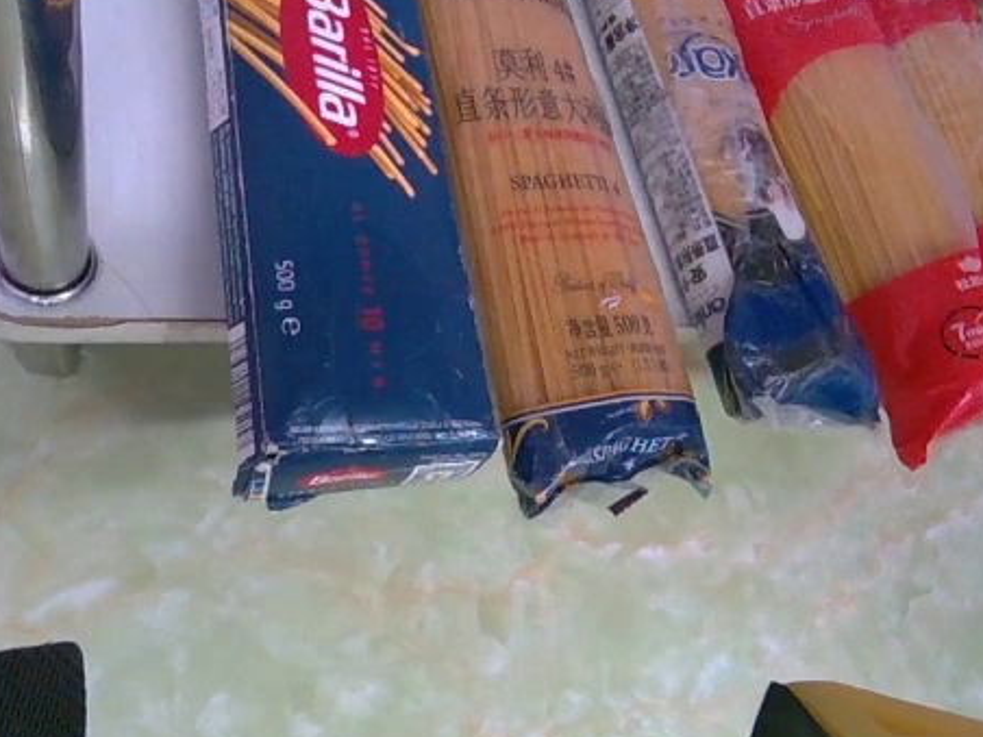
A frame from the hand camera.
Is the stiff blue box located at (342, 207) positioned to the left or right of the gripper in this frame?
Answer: left
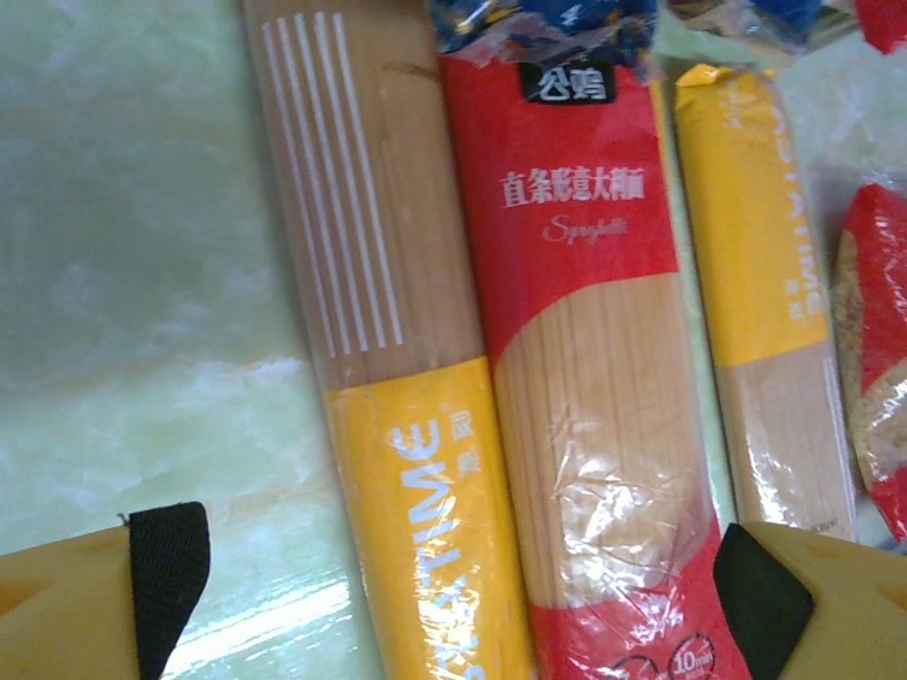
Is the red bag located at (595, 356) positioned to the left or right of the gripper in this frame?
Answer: right
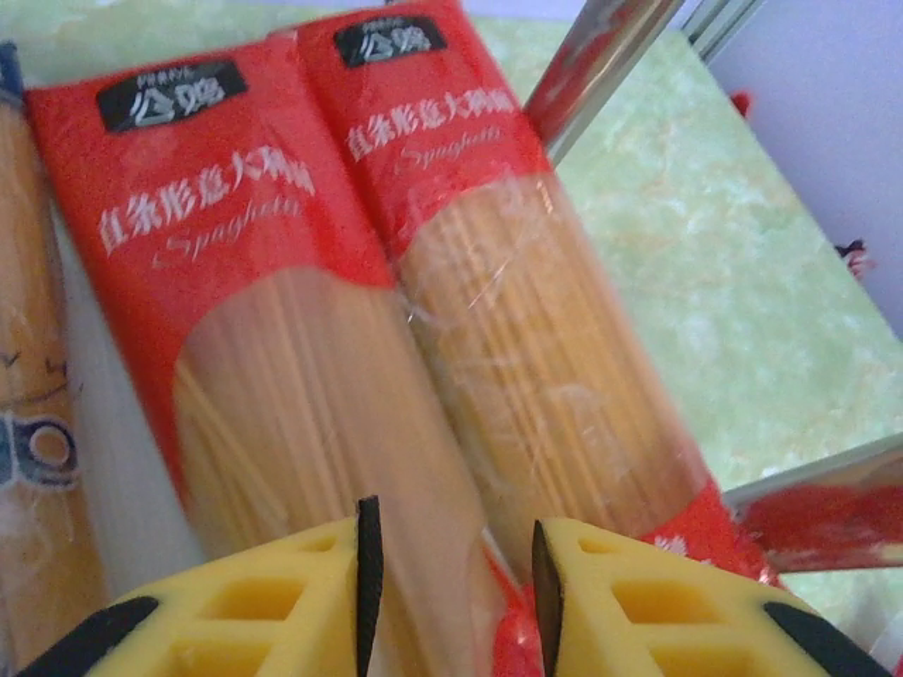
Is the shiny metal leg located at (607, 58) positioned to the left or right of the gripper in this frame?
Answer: right
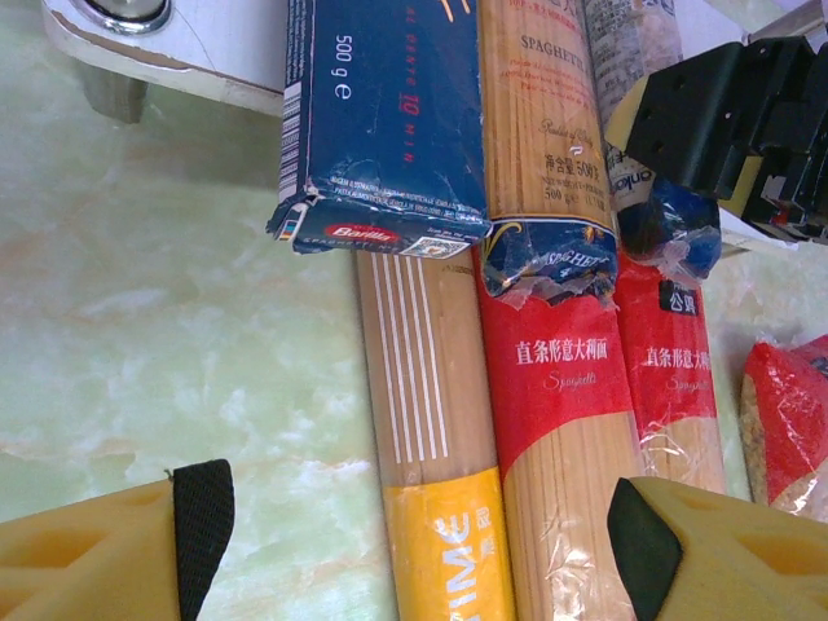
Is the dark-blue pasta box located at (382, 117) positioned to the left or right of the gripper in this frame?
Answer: left
